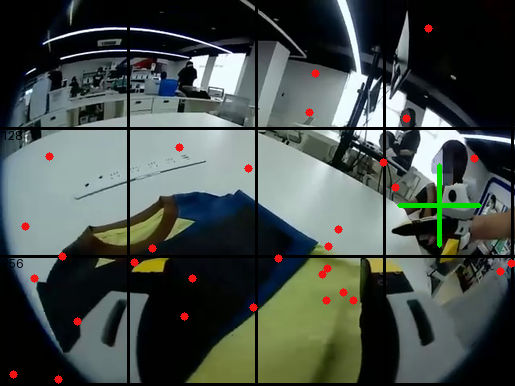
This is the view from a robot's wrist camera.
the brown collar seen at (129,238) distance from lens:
13.7cm
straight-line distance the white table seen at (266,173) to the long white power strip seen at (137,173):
28.0cm
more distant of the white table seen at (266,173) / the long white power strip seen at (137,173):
the white table
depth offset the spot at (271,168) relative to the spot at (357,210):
6.2cm
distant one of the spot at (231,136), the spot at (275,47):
the spot at (275,47)
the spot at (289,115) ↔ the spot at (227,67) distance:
277.8cm
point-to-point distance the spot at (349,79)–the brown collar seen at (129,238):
520.7cm
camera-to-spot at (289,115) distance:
461.8cm
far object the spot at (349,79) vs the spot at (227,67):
the spot at (227,67)
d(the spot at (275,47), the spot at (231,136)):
405.3cm
